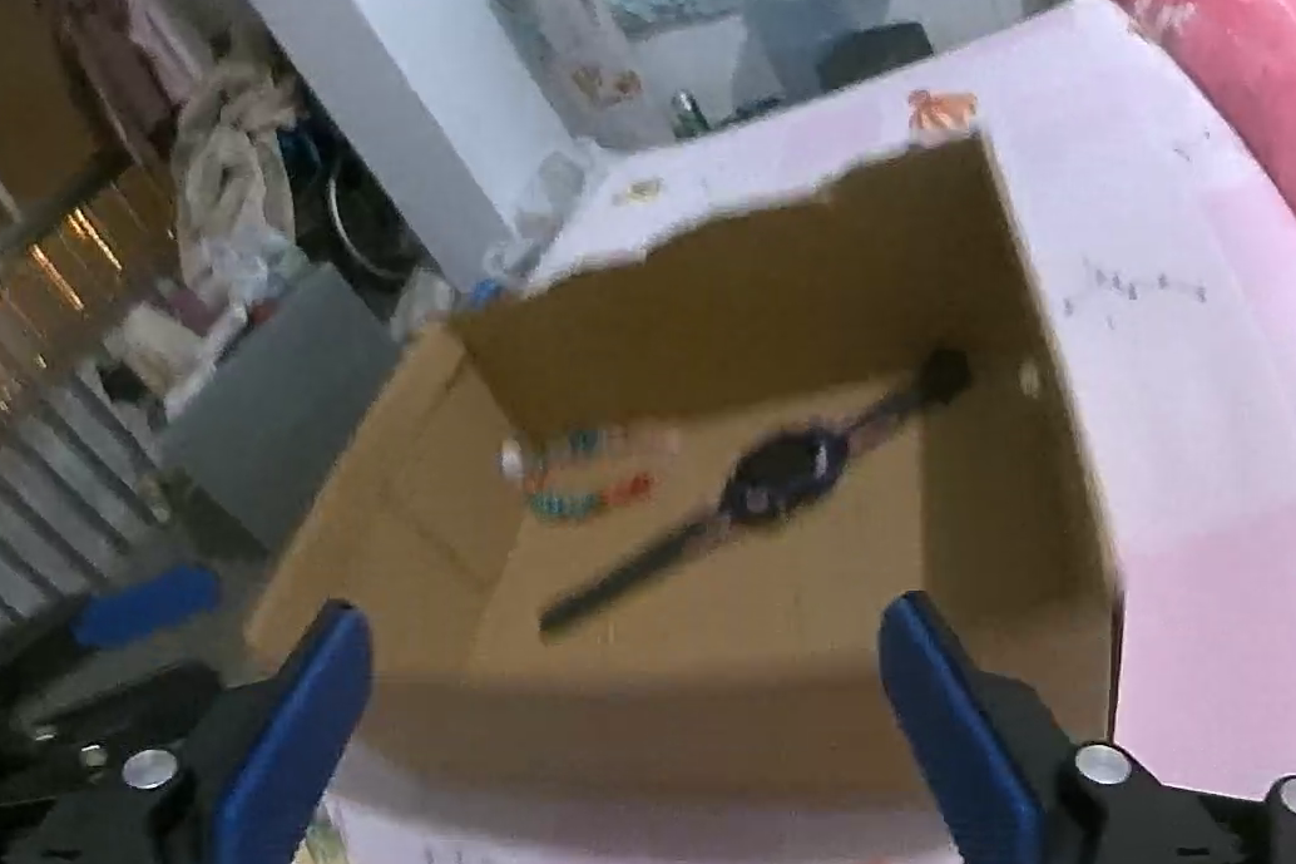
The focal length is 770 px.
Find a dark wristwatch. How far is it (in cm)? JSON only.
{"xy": [785, 473], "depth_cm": 28.0}
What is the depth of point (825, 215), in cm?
25.8
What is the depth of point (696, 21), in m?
1.58
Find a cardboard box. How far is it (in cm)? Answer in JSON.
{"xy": [730, 676], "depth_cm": 14.0}
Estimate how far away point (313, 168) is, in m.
1.60
